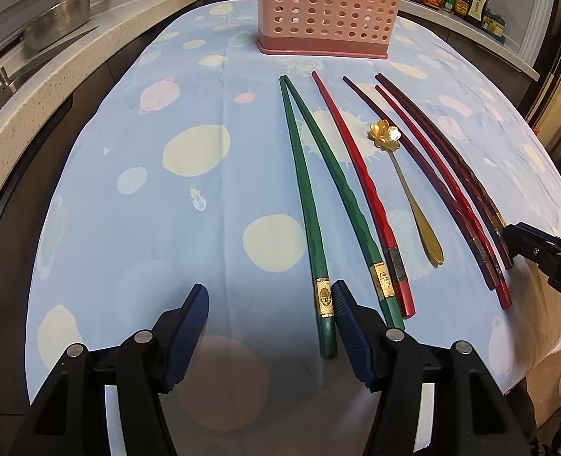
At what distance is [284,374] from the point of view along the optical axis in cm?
10.3

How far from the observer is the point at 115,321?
108 millimetres

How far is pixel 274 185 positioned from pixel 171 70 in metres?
0.21

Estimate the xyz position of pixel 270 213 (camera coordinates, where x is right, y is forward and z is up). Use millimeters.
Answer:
(-6, 144, 8)

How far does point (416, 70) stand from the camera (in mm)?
268

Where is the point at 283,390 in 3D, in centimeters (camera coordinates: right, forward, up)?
(0.2, 9.9, -7.6)

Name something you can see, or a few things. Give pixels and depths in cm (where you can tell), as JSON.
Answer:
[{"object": "counter", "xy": [1, 127]}, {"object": "gold spoon", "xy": [409, 188], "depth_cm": 15.9}, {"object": "pink utensil holder", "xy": [326, 5]}, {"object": "red chopstick", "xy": [364, 184], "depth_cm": 15.6}, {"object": "blue cloth", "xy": [169, 217], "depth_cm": 14.1}, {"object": "outer green chopstick", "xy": [303, 197], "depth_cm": 15.0}]

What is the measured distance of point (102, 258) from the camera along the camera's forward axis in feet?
0.41

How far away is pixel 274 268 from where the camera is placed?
0.13 metres

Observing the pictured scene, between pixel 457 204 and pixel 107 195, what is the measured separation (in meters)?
0.26

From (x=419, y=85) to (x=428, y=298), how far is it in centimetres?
26.3

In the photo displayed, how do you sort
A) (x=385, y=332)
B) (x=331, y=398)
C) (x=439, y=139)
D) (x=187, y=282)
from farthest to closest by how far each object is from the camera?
(x=439, y=139) > (x=187, y=282) > (x=331, y=398) > (x=385, y=332)

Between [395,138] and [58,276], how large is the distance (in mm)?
263

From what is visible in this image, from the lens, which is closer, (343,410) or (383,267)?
(343,410)

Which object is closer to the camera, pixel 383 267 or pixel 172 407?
pixel 172 407

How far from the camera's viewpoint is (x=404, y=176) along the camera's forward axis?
16.5cm

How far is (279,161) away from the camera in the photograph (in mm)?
164

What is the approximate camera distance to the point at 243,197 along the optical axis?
0.490 ft
